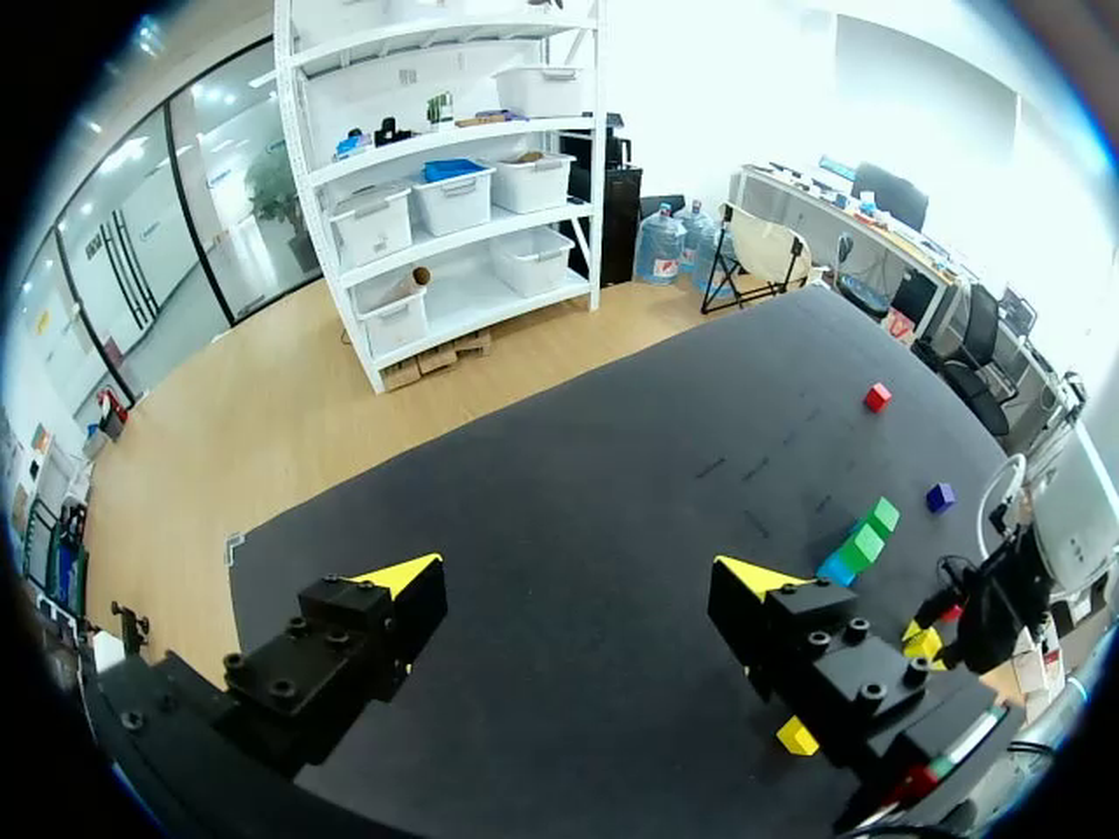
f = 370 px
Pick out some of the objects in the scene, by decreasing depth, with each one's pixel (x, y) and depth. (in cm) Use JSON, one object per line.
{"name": "large water bottle", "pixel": [660, 245], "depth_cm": 178.8}
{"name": "large water bottle", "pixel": [698, 226], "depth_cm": 178.6}
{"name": "large water bottle", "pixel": [707, 247], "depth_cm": 176.6}
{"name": "white storage shelf", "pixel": [457, 306], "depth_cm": 155.3}
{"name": "white plastic bin", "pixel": [534, 263], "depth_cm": 148.3}
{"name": "beige folding chair", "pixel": [770, 252], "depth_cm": 131.0}
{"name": "white plastic bin", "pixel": [392, 325], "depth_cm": 130.1}
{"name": "white plastic bin", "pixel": [520, 187], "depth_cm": 118.9}
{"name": "white storage shelf", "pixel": [423, 247], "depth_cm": 112.4}
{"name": "white plastic bin", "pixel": [457, 203], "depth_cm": 109.2}
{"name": "white plastic bin", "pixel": [375, 222], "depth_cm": 96.7}
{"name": "red cube", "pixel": [876, 399], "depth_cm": 41.1}
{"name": "blue cube", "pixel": [833, 568], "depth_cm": 26.4}
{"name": "green cube", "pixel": [883, 518], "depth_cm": 25.3}
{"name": "green cube", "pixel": [864, 546], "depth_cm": 23.9}

